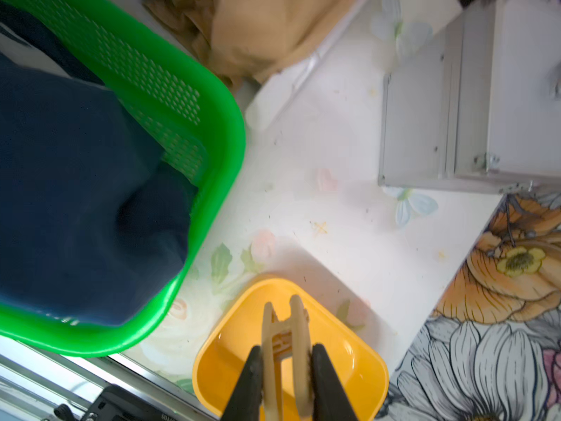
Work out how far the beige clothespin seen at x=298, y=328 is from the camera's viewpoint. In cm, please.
roughly 10.2 centimetres
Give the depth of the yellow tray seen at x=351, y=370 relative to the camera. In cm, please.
roughly 36.4 centimetres
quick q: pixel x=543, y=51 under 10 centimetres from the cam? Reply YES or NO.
NO
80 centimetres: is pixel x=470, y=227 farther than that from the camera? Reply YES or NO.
NO
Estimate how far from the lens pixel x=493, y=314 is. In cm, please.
roughly 37.0 centimetres
